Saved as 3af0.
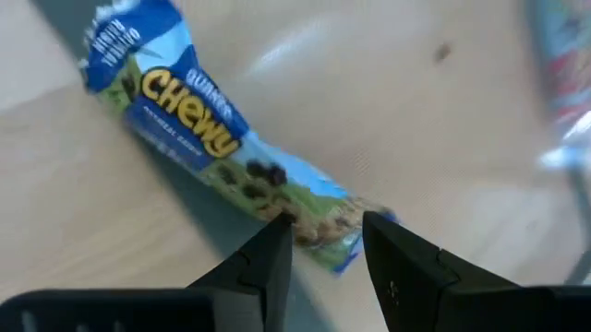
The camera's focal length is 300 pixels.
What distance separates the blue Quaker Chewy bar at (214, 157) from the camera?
It's about 98 millimetres away.
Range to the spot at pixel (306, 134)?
Its depth is about 144 millimetres.
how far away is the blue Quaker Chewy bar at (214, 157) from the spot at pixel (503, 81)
roughly 216 millimetres
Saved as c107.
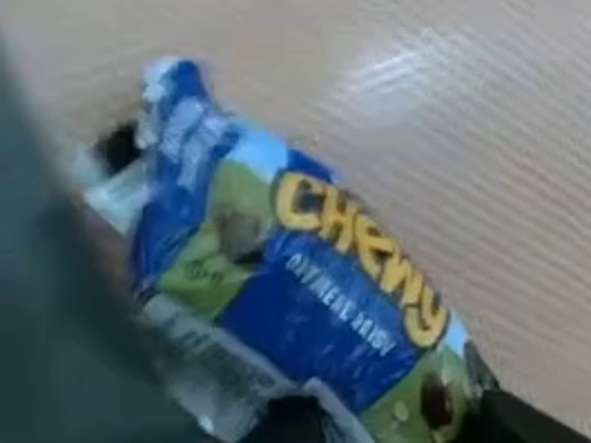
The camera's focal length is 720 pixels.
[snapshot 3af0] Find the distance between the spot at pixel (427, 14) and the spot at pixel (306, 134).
roughly 109 millimetres
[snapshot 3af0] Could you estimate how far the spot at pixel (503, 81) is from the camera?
The camera is 211 millimetres from the spot at pixel (503, 81).
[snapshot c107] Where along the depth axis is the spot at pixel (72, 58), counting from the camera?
105 millimetres, roughly.
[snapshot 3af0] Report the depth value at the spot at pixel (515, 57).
Maybe 216 millimetres.
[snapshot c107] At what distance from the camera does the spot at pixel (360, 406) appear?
That's 92 millimetres.
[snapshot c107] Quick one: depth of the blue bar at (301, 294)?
It's about 91 millimetres away.
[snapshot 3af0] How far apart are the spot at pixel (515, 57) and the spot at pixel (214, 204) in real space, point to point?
Close to 235 millimetres.
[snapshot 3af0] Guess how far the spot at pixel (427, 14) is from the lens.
The camera is 175 millimetres from the spot at pixel (427, 14).
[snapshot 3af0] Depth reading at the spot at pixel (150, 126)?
About 94 millimetres.
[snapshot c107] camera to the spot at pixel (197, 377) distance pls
101 millimetres.
